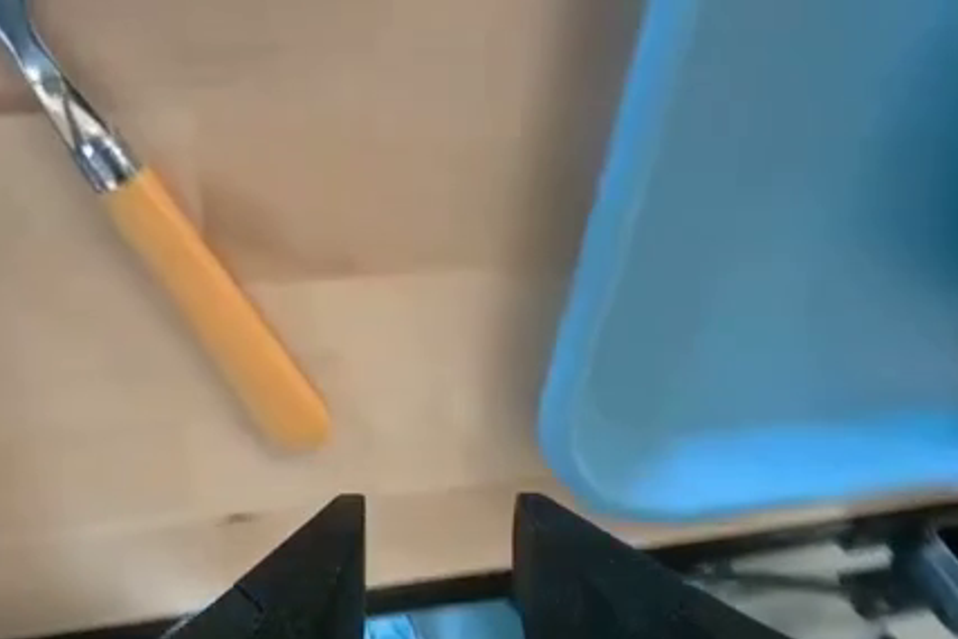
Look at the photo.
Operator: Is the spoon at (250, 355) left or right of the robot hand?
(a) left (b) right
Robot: a
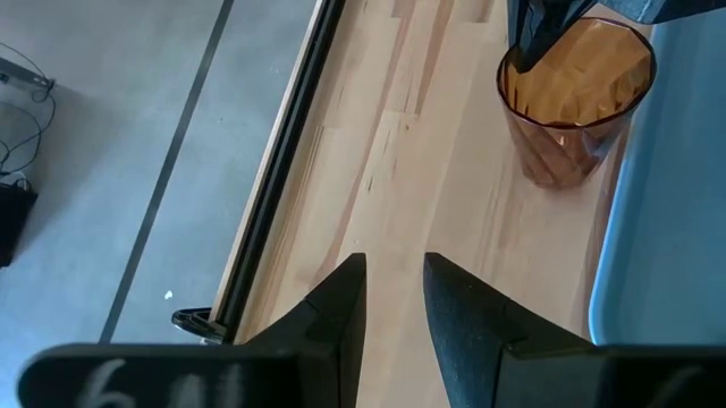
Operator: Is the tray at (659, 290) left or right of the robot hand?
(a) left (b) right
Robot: b
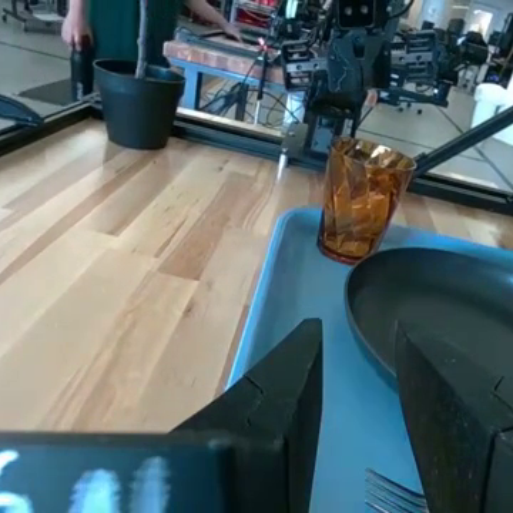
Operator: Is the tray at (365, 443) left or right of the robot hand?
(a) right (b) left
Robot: a
